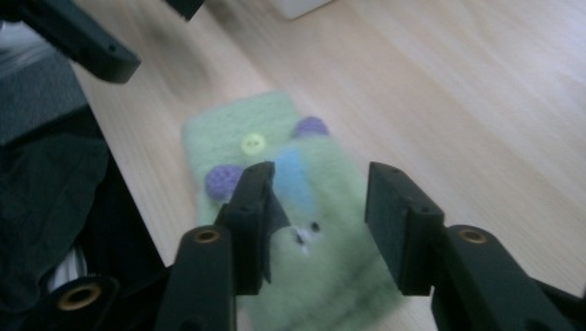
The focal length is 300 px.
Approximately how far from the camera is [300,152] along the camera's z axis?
10.0 cm

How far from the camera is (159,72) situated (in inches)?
7.95

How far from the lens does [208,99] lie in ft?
0.626

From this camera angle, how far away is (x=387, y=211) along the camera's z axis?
7.8cm

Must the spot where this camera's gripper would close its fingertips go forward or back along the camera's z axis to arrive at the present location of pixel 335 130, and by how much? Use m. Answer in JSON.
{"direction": "forward", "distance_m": 0.065}

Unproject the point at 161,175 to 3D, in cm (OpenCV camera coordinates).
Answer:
(-7.5, 0.6, 17.0)

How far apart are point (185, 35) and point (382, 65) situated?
0.139 meters

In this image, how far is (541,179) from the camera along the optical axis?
0.159 meters

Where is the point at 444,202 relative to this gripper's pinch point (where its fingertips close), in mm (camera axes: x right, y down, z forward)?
(70, 13, 44)

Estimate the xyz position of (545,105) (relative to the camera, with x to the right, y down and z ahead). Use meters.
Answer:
(0.150, -0.036, 0.177)

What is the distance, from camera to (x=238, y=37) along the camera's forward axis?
0.693 ft

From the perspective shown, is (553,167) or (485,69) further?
(485,69)

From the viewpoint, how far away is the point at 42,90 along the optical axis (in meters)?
0.988

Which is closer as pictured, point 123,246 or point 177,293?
point 177,293

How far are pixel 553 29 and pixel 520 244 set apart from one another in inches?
6.10

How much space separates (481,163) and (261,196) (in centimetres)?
14.4

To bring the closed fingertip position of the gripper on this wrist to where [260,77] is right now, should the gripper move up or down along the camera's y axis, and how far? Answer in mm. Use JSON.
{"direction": "up", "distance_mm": 64}

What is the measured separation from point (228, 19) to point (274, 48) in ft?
0.150

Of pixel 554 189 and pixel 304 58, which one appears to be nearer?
pixel 554 189

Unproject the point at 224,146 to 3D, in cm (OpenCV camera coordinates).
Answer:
(-2.7, -0.7, 12.0)

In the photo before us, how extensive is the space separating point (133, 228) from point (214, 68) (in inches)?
5.11

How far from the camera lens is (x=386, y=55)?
19.8 centimetres

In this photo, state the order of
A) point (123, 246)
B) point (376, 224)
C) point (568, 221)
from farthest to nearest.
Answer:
point (123, 246), point (568, 221), point (376, 224)

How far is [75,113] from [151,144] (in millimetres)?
272

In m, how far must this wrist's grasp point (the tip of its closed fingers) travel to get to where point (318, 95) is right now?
0.091

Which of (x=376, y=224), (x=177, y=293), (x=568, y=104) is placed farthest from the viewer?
(x=568, y=104)

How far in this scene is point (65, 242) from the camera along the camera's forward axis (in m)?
0.224
